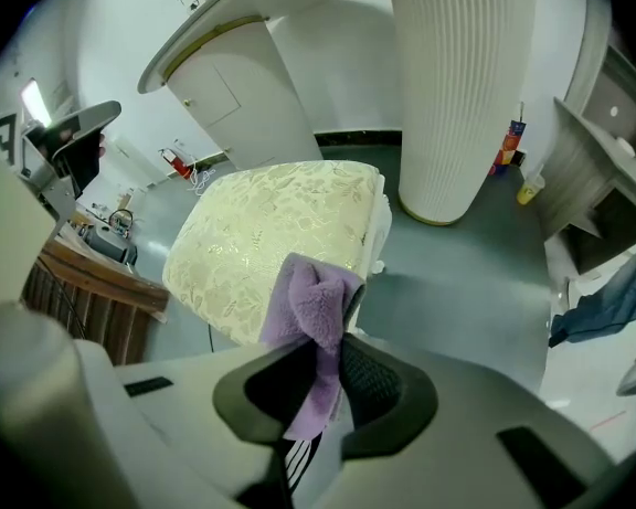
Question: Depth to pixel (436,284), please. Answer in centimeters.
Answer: 46.4

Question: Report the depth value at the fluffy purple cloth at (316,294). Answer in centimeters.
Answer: 9.7

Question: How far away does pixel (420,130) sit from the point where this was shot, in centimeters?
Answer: 31.2

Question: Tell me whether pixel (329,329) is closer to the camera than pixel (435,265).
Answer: Yep

